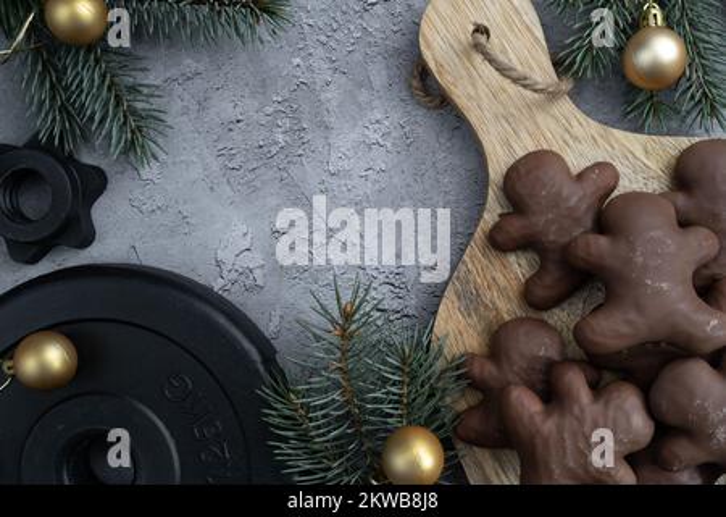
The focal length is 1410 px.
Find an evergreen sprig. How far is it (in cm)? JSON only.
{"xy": [358, 393], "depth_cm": 62.8}
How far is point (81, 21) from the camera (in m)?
0.625
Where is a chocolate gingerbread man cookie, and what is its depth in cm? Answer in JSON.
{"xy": [550, 218], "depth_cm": 61.6}
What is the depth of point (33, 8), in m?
0.642
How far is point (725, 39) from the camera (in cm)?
65.2
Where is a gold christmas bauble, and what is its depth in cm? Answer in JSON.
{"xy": [45, 361], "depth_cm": 62.1}
